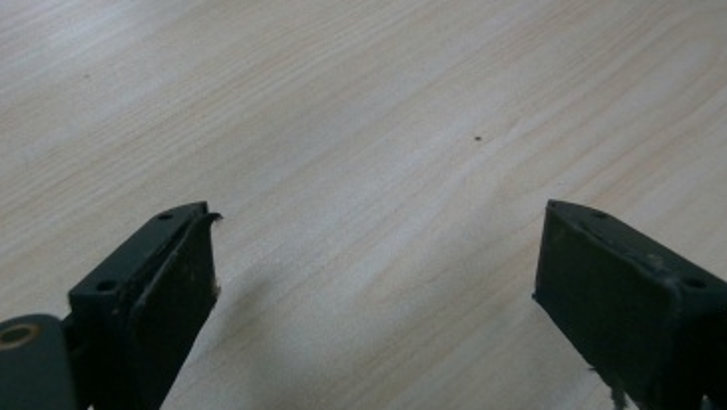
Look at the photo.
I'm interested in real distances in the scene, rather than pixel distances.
Q1. What's the as-the-crow-flies distance from the point at x=84, y=34 to the point at x=307, y=383?
A1. 14.5 cm

Q2. i need the depth for the point at x=124, y=329
A2. 6.1 cm

Q3. The point at x=84, y=34 vs the point at x=58, y=243: is the first one nearer the camera?
A3. nope

Q4. Which of the two, the point at x=307, y=383 or the point at x=357, y=178, is further from the camera?
A4. the point at x=357, y=178

Q5. Which one is more in the foreground, the point at x=361, y=14 or the point at x=644, y=221?
A5. the point at x=644, y=221

Q6. Compute the norm of the vector from the point at x=357, y=178 to the point at x=361, y=14.
A6. 6.8 cm

Q7. Find the distance between the point at x=58, y=243 and the point at x=124, y=329.
A7. 7.9 cm

